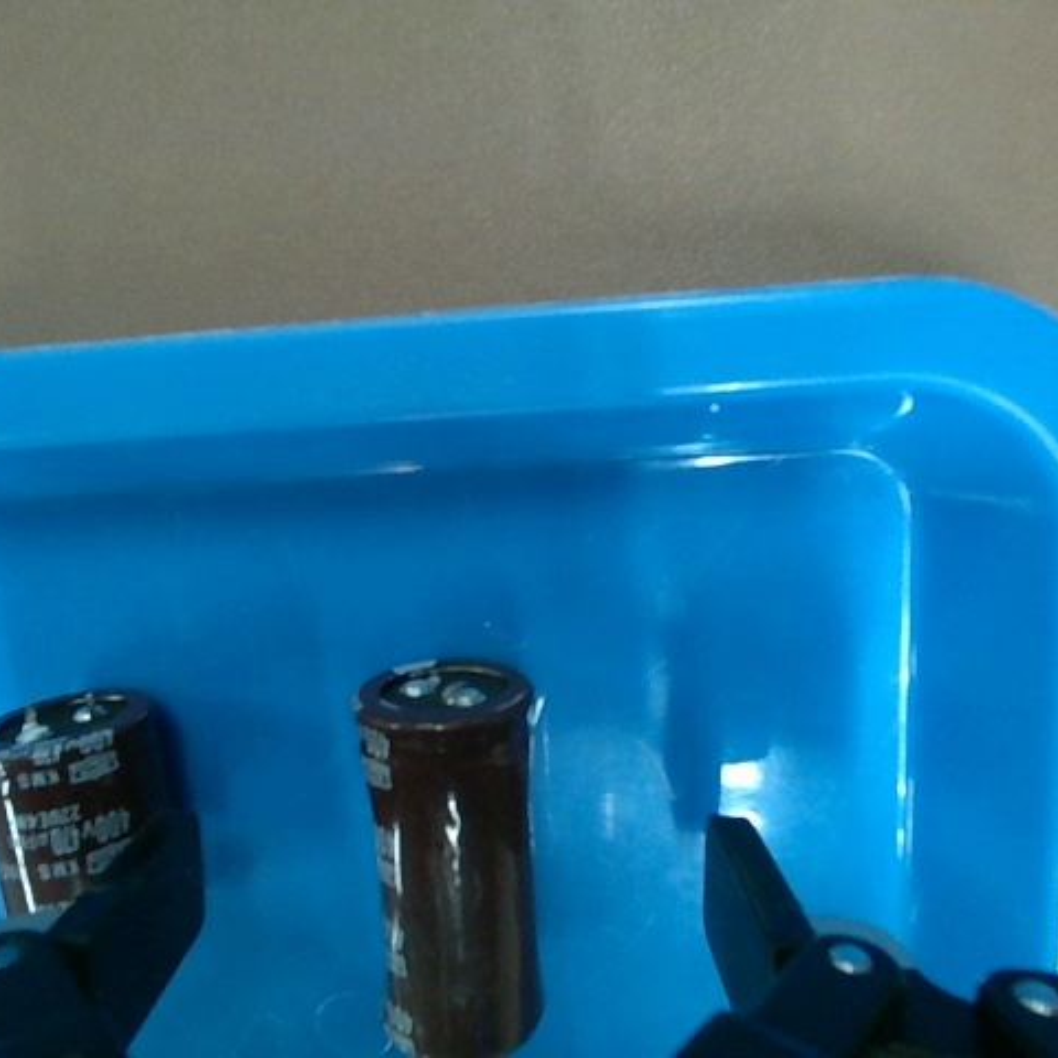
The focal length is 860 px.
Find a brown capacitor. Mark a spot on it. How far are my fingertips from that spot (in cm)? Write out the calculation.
Where the fingertips would meet: pixel (453, 861), depth ≈ 16.4 cm
Brown capacitor: pixel (452, 849), depth ≈ 13.4 cm
Ahead = object depth − fingertip depth = 13.4 − 16.4 = -3.0 cm
Right of the fingertips ≈ 0.2 cm
Down from the fingertips ≈ -1.3 cm
Distance = √(ahead² + right² + down²) = √((-3.0)² + 0.2² + (-1.3)²) = 3.3 cm
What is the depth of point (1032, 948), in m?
0.132
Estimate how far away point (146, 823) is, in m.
0.149
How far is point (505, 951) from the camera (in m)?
0.141
